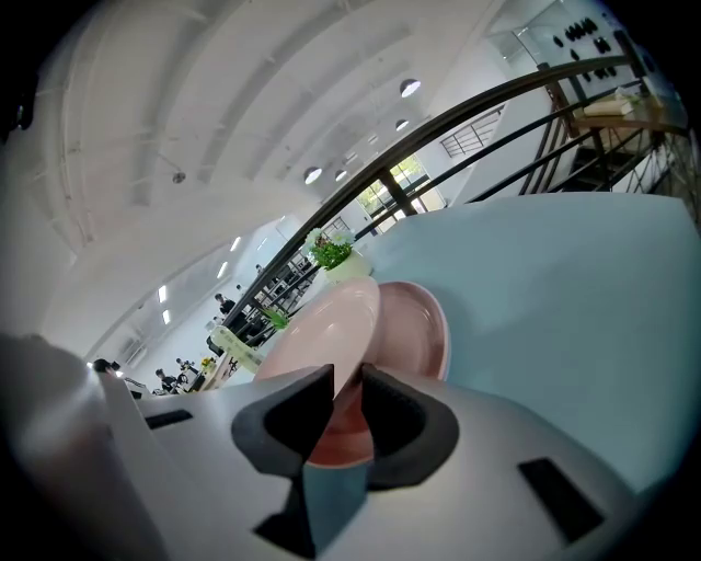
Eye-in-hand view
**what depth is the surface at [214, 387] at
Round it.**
It's roughly 103 cm from the lens.

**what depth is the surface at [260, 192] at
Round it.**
It's roughly 356 cm from the lens.

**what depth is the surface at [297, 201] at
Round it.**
It's roughly 476 cm from the lens.

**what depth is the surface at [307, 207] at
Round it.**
It's roughly 513 cm from the lens.

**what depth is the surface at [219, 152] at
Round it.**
It's roughly 212 cm from the lens.

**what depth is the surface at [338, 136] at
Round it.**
It's roughly 373 cm from the lens.

